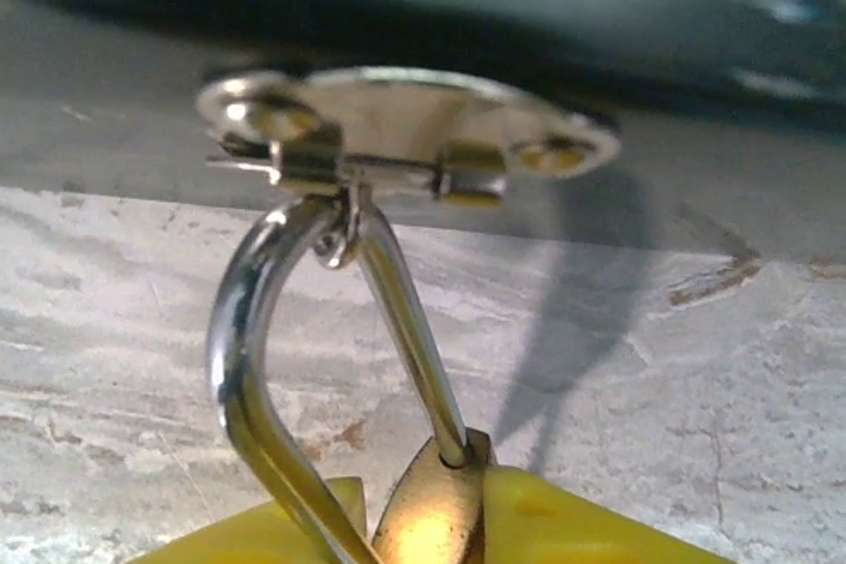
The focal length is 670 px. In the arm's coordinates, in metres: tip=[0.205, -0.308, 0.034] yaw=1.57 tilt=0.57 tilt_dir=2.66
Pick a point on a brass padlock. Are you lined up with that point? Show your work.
Brass padlock: at (430, 523)
Going straight down, the gripper lands at: (413, 516)
Error right in the picture ≈ 0.001 m
Error up in the picture ≈ 0.000 m
Picture right, in the arm's axes = (cos(yaw), sin(yaw)) = (cos(1.57), sin(1.57)) = (0.001, 1.000)
Picture up, in the arm's axes = (-sin(yaw), cos(yaw)) = (-1.000, 0.001)
Move = error right × picture right + error up × picture up = 0.001 × (0.001, 1.000) + 0.000 × (-1.000, 0.001) = (0.000, 0.001) m
New position = tip + move = (0.205, -0.308) + (0.000, 0.001) = (0.205, -0.307) m
Distance to move = √(0.000² + 0.001²) = 0.001 m
Lined up (within 0.02 m)? 0.001 < 0.02, so yes
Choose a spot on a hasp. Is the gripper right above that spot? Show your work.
Hasp: at (405, 134)
Going straight down, the gripper lands at: (413, 516)
Error right in the picture ≈ -0.013 m
Error up in the picture ≈ 0.042 m
Picture right, in the arm's axes = (cos(yaw), sin(yaw)) = (cos(1.57), sin(1.57)) = (0.001, 1.000)
Picture up, in the arm's axes = (-sin(yaw), cos(yaw)) = (-1.000, 0.001)
Move = error right × picture right + error up × picture up = -0.013 × (0.001, 1.000) + 0.042 × (-1.000, 0.001) = (-0.042, -0.013) m
New position = tip + move = (0.205, -0.308) + (-0.042, -0.013) = (0.163, -0.321) m
Distance to move = √((-0.042)² + (-0.013)²) = 0.044 m
Lined up (within 0.02 m)? 0.044 ≥ 0.02, so no
